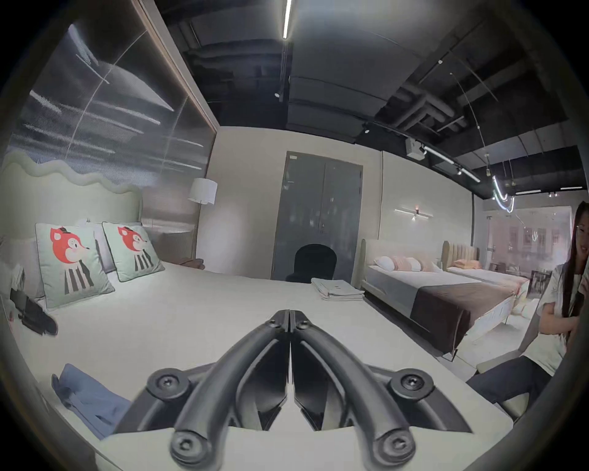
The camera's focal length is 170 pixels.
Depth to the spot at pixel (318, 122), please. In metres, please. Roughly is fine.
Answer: 2.53 metres, roughly.
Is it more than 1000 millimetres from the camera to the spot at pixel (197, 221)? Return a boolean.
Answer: true
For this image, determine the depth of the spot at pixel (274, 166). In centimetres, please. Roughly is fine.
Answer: I'd estimate 283 centimetres.
